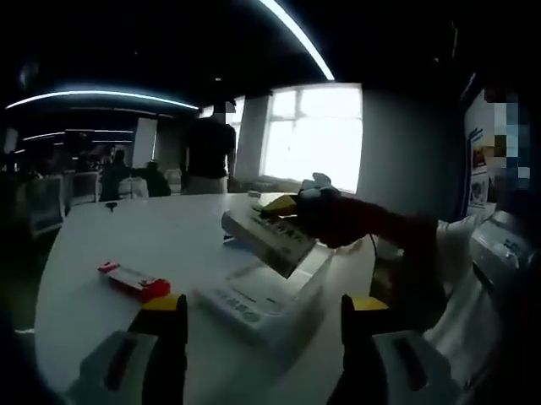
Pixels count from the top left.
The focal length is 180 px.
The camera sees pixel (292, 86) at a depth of 264.8 centimetres.
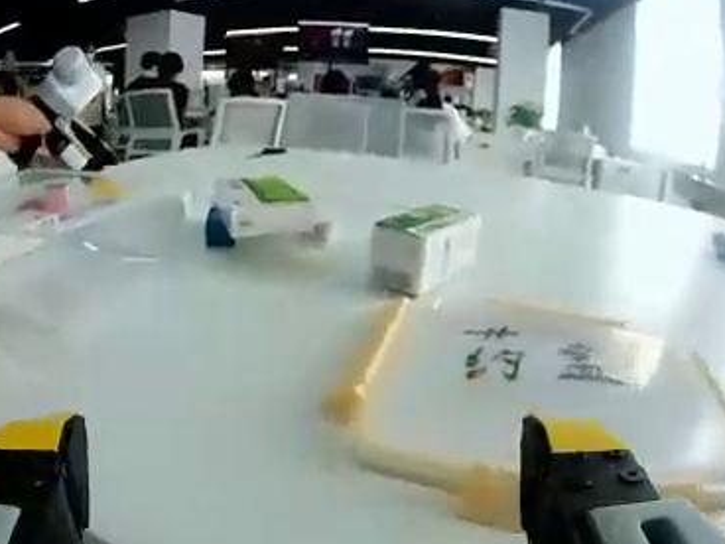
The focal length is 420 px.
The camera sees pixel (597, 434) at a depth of 9.5 centimetres.
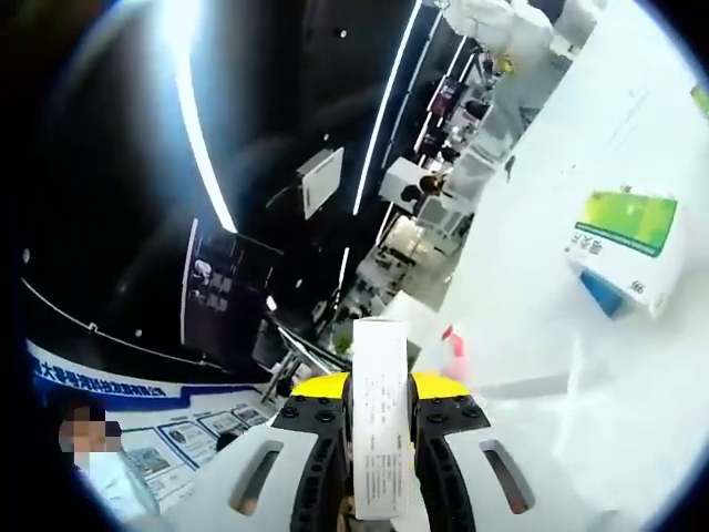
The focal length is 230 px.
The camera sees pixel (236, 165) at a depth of 188.3 centimetres.
